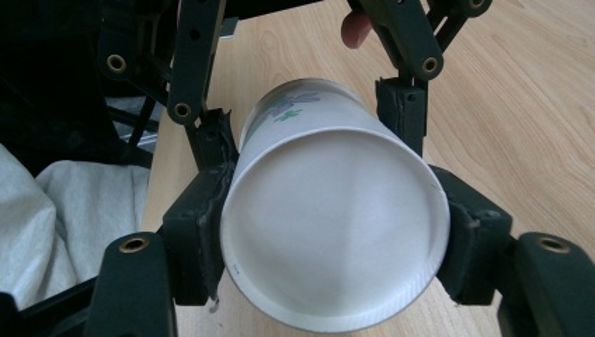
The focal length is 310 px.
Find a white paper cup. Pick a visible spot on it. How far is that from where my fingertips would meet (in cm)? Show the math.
Where the fingertips would meet: pixel (320, 191), depth ≈ 11.2 cm
White paper cup: pixel (336, 215), depth ≈ 7.1 cm
Ahead = object depth - fingertip depth = 7.1 - 11.2 = -4.1 cm
Right of the fingertips ≈ 0.0 cm
Down from the fingertips ≈ 0.3 cm
Total distance = √(ahead² + right² + down²) = √((-4.1)² + 0.0² + 0.3²) = 4.1 cm
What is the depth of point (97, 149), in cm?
30.5
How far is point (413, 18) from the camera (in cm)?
9.6
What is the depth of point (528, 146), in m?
0.220
